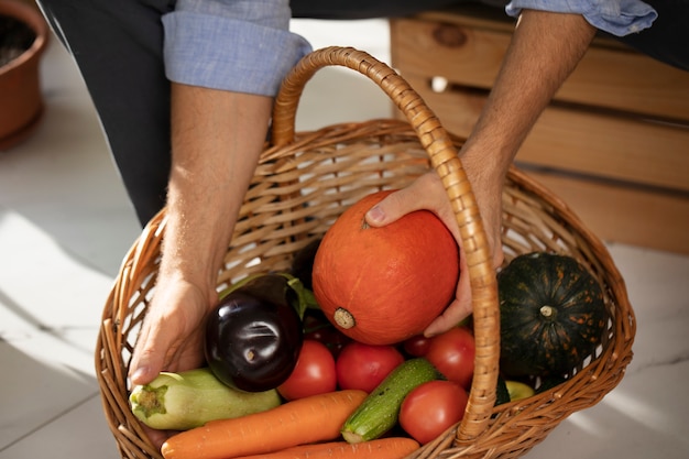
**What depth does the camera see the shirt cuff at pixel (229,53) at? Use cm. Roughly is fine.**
~136 cm

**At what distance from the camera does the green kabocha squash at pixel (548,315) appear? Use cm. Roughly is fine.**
~130 cm

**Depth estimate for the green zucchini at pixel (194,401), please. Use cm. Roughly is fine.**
~123 cm

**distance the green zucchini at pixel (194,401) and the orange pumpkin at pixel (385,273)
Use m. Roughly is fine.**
~0.22 m

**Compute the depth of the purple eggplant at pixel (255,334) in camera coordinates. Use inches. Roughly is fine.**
~48 in

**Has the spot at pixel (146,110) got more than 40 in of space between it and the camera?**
yes

